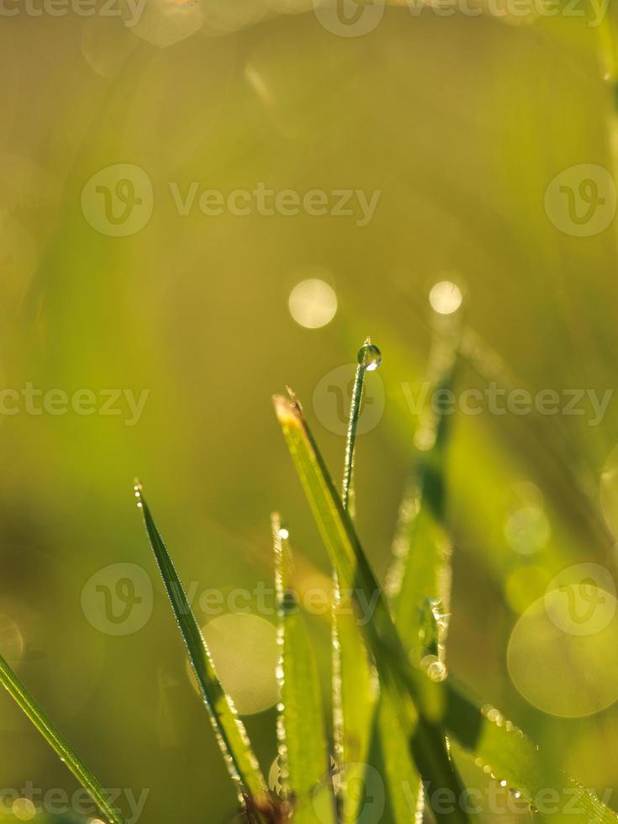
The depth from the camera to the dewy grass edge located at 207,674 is 6 in.
